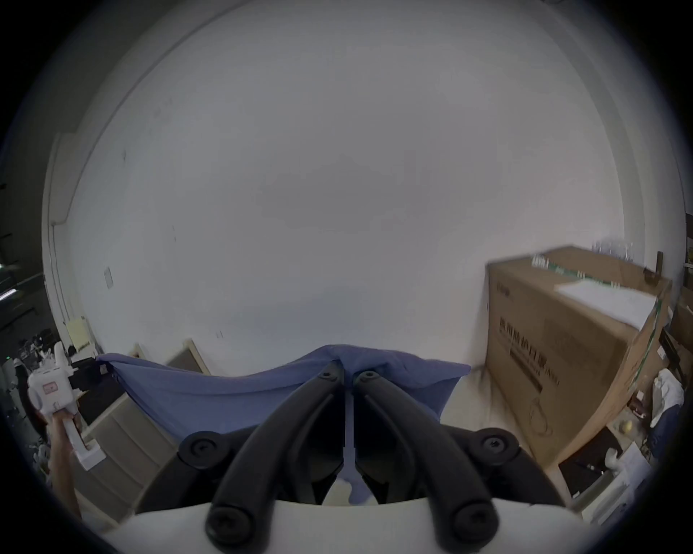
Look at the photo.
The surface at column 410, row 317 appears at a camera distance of 76.5cm.
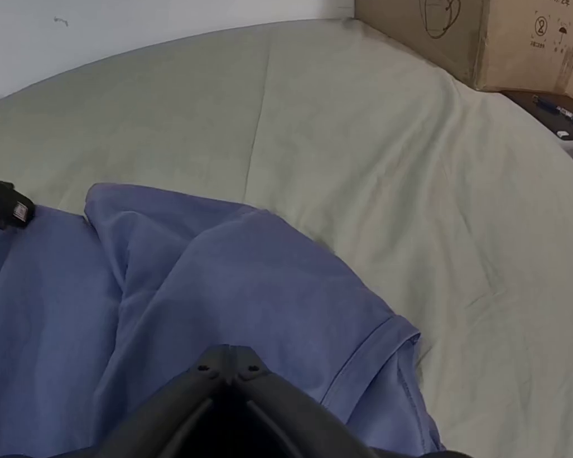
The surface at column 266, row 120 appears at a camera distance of 39.3cm.
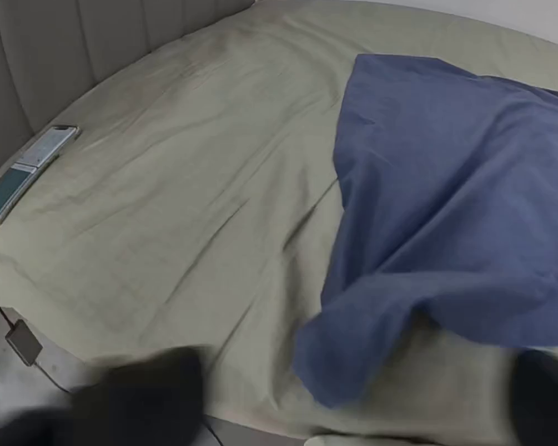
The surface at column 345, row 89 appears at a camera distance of 37.4cm.
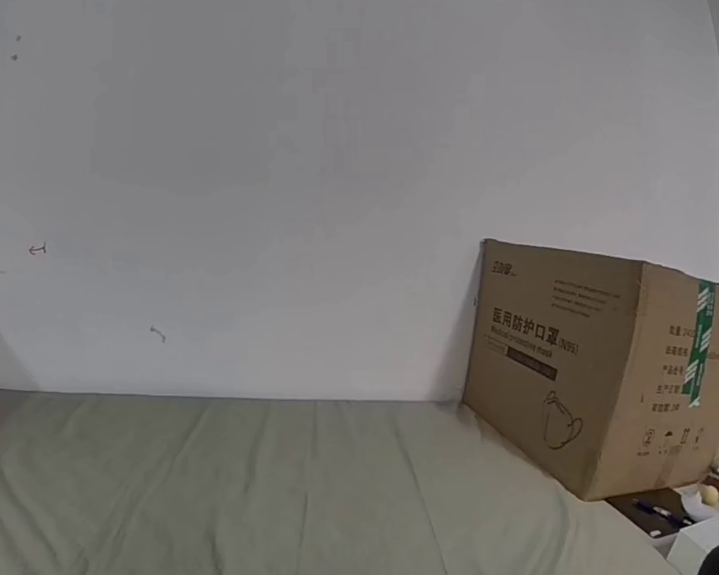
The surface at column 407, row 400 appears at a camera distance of 138.4cm.
